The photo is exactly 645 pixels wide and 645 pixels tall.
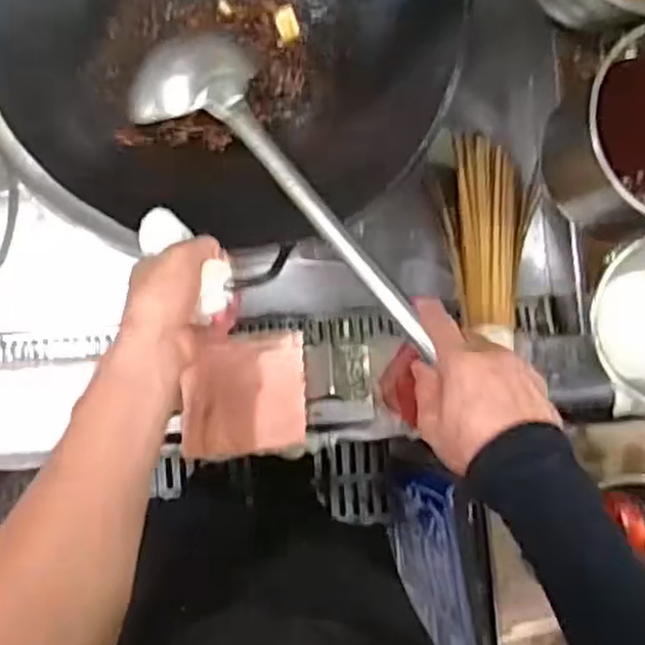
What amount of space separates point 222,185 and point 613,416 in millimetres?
479

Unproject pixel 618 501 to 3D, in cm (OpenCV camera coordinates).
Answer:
(31.0, 19.1, 81.2)

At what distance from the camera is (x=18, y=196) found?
0.789 m

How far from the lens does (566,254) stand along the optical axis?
820mm

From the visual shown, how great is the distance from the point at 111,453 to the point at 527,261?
579mm

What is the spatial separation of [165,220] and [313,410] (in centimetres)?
24.2

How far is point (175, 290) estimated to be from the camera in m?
0.549

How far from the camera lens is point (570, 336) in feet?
2.669

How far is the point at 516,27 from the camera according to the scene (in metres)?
0.865

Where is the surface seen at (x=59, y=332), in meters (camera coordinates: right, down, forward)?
(-0.310, 0.011, 0.824)

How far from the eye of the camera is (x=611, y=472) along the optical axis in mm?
812

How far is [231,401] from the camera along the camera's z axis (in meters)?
0.715

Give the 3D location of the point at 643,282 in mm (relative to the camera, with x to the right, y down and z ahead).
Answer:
(330, -42, 804)

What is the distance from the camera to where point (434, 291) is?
83.9cm

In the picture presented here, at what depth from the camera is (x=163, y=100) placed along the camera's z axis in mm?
641
